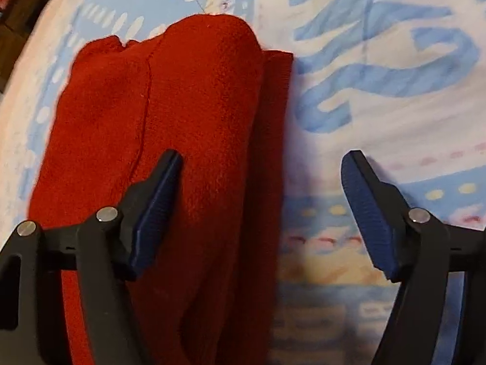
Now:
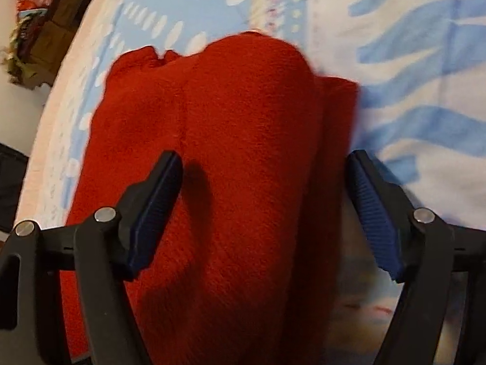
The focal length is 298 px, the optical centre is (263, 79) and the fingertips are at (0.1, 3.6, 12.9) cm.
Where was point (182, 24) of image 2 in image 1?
[142, 19]
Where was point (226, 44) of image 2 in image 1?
[187, 24]
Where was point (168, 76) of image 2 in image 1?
[132, 57]
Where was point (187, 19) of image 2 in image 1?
[147, 14]
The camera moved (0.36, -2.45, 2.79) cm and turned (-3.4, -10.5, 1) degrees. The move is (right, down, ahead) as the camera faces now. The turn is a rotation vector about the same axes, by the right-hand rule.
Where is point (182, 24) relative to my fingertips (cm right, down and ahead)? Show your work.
Match in image 1: (142, 19)
Lens distortion: too large to triangulate
Depth by eye ≈ 25.8 cm
Right of the camera ≈ -7.3 cm
Down from the camera ≈ -4.9 cm
From the fingertips = (right, down, depth) - fingertips = (-7.3, -4.9, 25.8) - (0.1, 3.6, 12.9) = (-7.4, -8.5, 12.9) cm
Would closing now pinch that exact spot? no
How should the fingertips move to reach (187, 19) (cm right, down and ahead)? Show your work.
Match in image 1: (147, 14)
Lens distortion: too large to triangulate
Depth by eye ≈ 25.7 cm
Right of the camera ≈ -6.8 cm
Down from the camera ≈ -5.4 cm
From the fingertips = (right, down, depth) - fingertips = (-6.8, -5.4, 25.7) - (0.1, 3.6, 12.9) = (-6.9, -9.0, 12.8) cm
Would closing now pinch that exact spot? no
